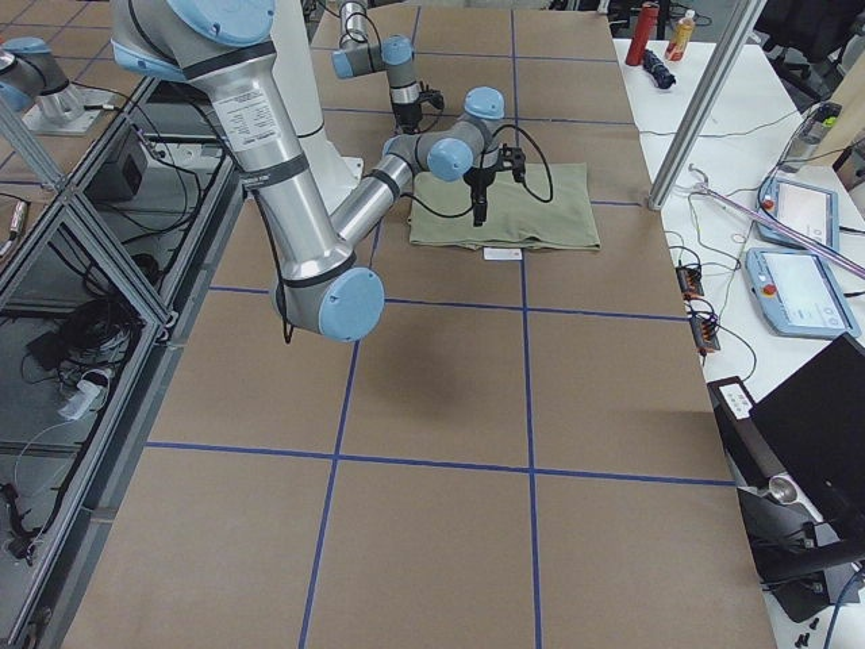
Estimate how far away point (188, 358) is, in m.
1.147
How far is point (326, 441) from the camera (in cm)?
104.0
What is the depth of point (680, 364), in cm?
114.8
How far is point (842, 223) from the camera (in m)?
1.540
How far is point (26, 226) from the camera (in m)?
1.428
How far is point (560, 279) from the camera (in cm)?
129.4
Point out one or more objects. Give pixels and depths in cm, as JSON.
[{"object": "red cylindrical bottle", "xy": [642, 33], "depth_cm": 197.4}, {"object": "metal reaching stick", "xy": [725, 203], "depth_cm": 160.5}, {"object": "orange drink bottle", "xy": [681, 35], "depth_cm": 203.8}, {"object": "black monitor", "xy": [802, 444], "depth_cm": 90.3}, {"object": "folded dark blue umbrella", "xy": [652, 62], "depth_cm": 204.1}]
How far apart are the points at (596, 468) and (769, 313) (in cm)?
71.8
